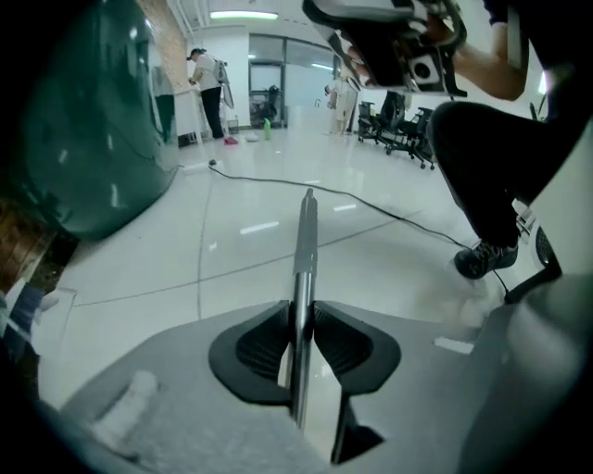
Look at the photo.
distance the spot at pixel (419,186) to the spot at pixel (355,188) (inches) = 21.2
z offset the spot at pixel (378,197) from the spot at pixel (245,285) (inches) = 10.3
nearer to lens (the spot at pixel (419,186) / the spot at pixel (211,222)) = spot at pixel (211,222)
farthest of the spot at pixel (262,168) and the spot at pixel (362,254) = spot at pixel (262,168)
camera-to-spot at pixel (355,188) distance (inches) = 20.7
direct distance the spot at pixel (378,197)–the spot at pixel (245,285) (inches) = 20.8
